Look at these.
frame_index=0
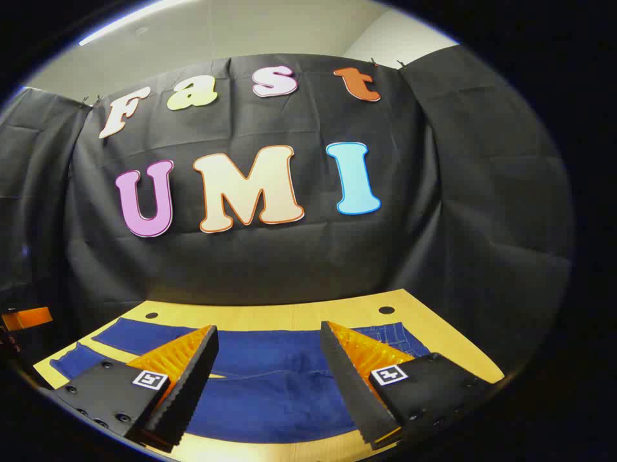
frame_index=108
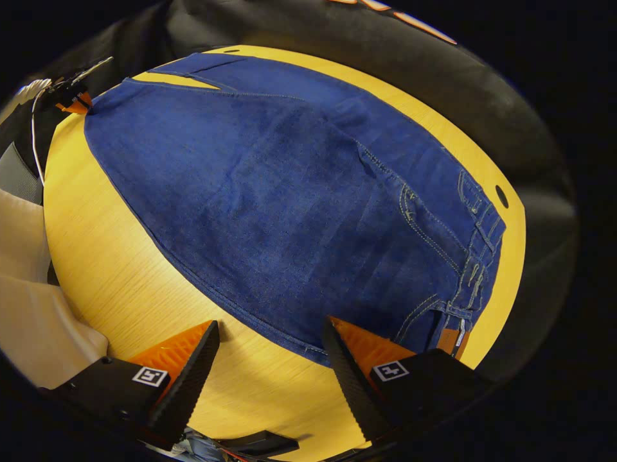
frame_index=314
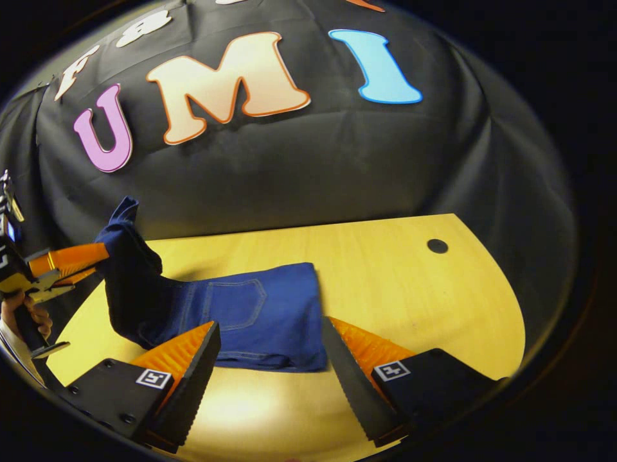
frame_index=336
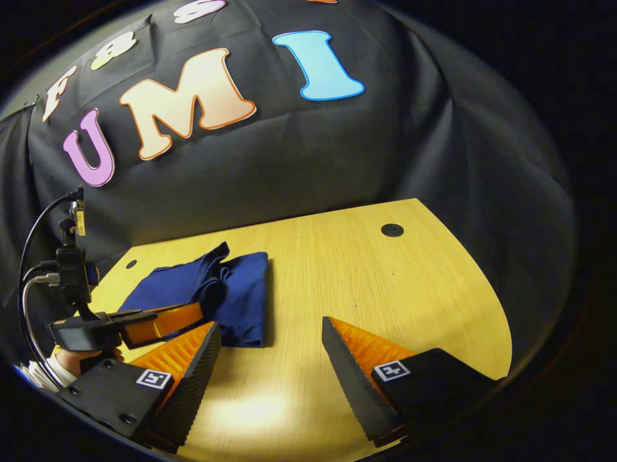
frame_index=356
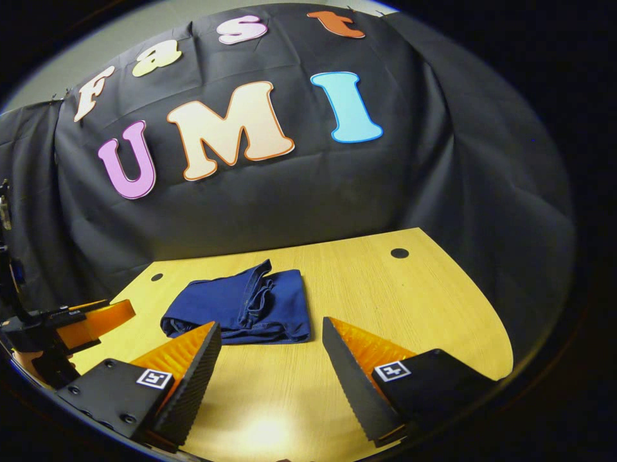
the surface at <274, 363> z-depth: 298 millimetres
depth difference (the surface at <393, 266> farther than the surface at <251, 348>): 203 millimetres
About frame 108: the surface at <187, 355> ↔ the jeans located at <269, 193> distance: 144 millimetres
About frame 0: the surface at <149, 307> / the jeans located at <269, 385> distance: 641 millimetres
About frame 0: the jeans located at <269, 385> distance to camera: 292 millimetres
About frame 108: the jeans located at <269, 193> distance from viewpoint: 161 millimetres
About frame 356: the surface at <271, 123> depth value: 490 millimetres
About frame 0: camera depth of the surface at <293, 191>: 682 millimetres
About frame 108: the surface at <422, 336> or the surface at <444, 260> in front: the surface at <422, 336>
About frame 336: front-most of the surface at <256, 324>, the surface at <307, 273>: the surface at <256, 324>
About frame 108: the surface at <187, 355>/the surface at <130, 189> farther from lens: the surface at <130, 189>
